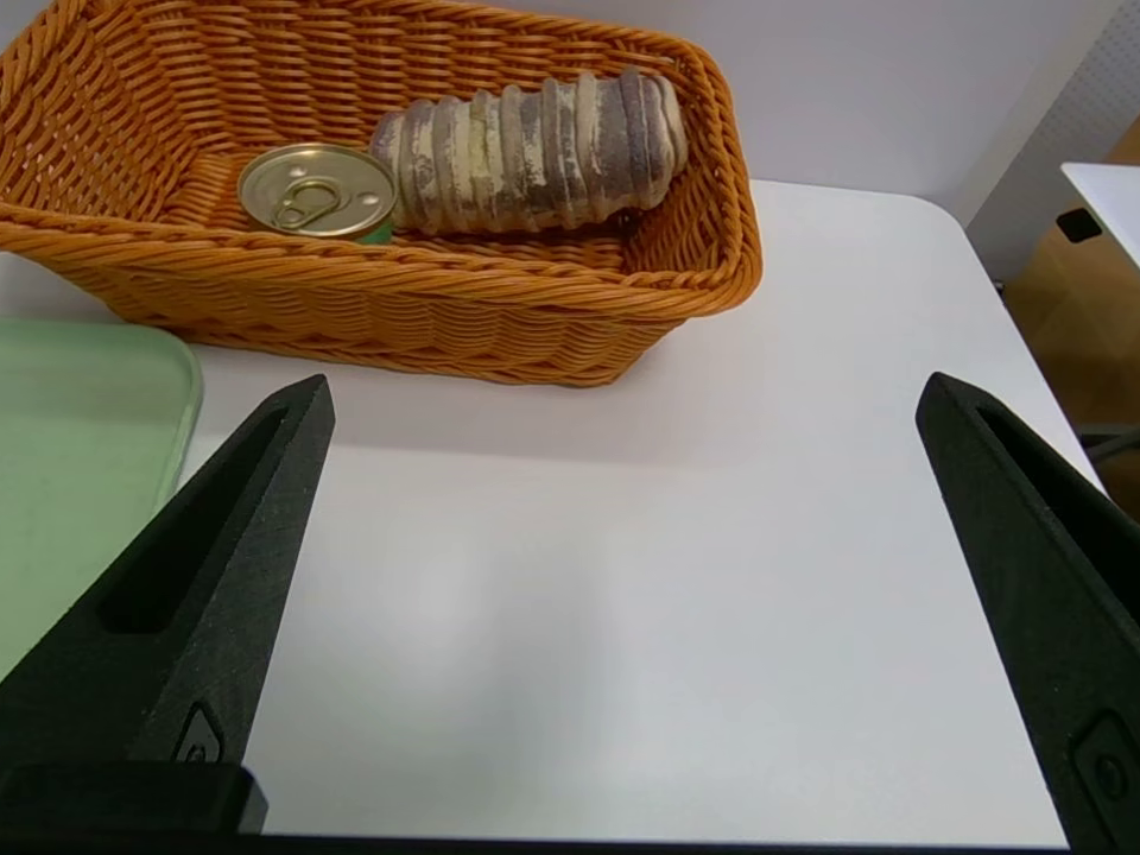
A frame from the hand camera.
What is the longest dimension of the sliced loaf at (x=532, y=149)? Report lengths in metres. around 0.13m
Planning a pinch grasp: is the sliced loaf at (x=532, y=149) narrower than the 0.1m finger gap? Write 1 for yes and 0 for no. 1
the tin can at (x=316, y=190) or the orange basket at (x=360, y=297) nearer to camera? The orange basket.
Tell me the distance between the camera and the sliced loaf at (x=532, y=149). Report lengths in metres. I'd say 0.35m.
